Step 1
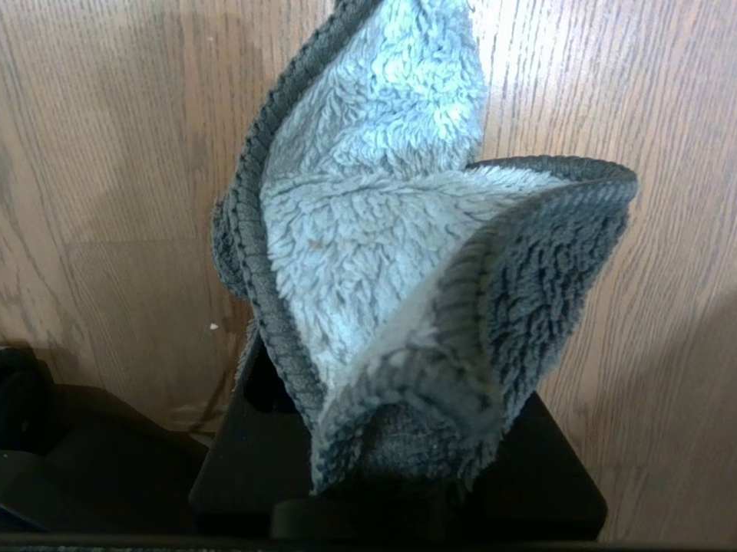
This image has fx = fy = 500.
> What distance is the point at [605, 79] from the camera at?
42.7 cm
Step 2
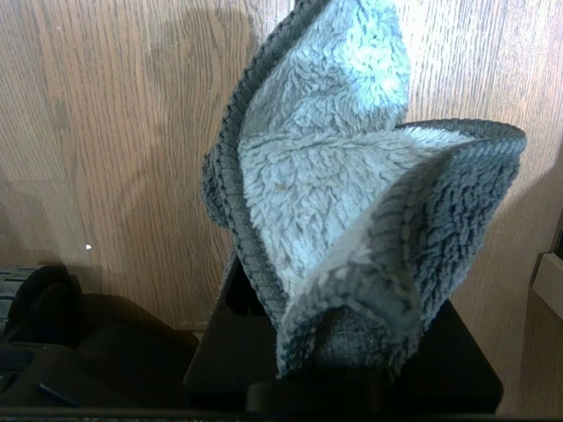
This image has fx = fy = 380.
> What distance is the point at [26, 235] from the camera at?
50.3 cm
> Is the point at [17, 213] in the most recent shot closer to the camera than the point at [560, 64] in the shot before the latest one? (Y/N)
N
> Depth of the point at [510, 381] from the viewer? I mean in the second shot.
58.4 cm
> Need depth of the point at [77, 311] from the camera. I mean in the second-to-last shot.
47.2 cm
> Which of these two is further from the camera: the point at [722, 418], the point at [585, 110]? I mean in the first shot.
the point at [722, 418]
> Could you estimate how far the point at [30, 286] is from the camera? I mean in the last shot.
44.6 cm
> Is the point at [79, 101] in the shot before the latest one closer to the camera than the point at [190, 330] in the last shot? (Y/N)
Y
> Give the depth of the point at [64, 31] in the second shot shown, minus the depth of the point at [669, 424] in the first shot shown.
-17.6 cm
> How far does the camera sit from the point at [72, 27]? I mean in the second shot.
40.3 cm
